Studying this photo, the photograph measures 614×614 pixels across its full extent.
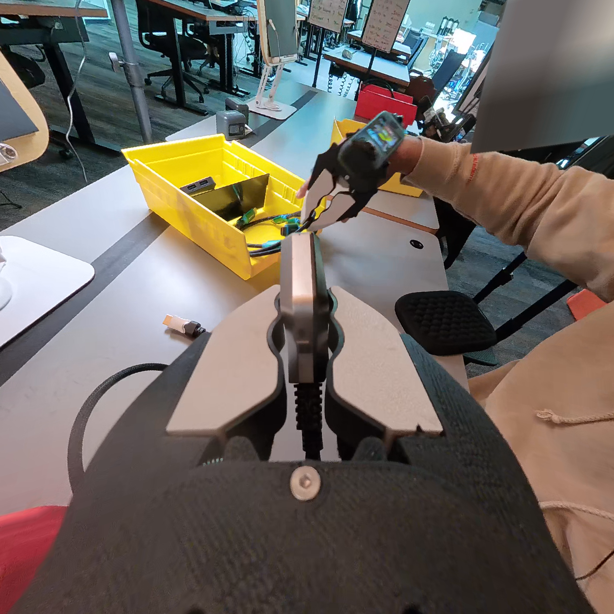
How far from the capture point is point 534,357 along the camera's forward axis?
0.34 m

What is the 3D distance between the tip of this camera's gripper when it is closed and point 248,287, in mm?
302

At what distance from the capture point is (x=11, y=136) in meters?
0.27

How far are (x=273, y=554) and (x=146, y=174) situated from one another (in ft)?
1.72

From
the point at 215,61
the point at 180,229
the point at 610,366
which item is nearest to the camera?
the point at 610,366

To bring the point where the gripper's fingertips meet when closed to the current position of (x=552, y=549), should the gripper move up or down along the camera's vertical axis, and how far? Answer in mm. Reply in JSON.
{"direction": "down", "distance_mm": 52}

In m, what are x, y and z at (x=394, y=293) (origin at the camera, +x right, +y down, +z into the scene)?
(0.168, -0.026, 0.496)

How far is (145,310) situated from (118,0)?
23.49 inches

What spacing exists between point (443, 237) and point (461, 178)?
825 millimetres

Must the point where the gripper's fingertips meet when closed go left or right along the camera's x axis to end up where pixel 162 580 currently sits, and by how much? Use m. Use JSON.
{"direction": "left", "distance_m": 0.021}

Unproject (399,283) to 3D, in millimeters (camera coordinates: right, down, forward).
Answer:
(186, -47, 518)

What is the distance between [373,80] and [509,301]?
216.2cm

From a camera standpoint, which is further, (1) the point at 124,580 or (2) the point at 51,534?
(2) the point at 51,534

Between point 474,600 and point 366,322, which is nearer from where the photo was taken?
point 474,600

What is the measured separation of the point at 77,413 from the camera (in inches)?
10.65

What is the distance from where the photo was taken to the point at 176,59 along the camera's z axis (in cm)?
248.2

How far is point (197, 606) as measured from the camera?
0.04 m

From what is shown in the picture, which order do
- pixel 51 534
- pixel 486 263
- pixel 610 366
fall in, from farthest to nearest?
1. pixel 486 263
2. pixel 610 366
3. pixel 51 534

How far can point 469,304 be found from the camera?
0.49m

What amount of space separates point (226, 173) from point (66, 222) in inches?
12.40

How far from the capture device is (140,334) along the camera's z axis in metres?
0.34

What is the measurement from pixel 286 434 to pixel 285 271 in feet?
0.84

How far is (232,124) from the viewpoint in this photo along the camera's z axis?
723 mm

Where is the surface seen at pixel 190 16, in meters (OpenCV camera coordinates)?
(-0.988, -2.459, 2.178)

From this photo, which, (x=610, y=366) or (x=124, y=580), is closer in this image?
(x=124, y=580)

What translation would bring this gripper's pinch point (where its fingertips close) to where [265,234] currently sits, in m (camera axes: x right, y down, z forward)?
(-0.083, -0.139, 0.379)

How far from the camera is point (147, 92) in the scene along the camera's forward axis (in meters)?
2.83
